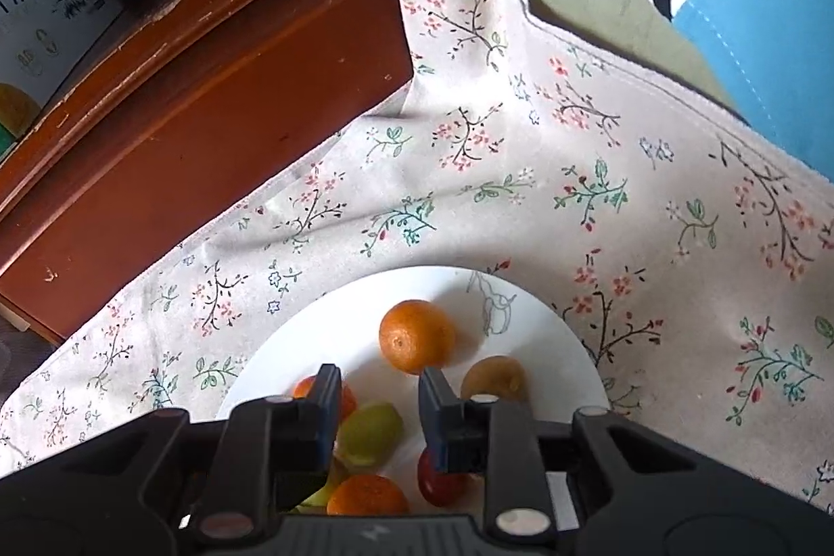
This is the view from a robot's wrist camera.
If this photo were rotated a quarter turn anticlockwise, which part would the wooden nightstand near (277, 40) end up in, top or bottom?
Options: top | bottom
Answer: bottom
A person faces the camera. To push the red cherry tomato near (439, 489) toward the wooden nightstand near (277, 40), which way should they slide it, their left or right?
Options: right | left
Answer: right
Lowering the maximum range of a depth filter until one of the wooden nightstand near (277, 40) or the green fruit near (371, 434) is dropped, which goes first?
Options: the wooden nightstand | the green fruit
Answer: the wooden nightstand
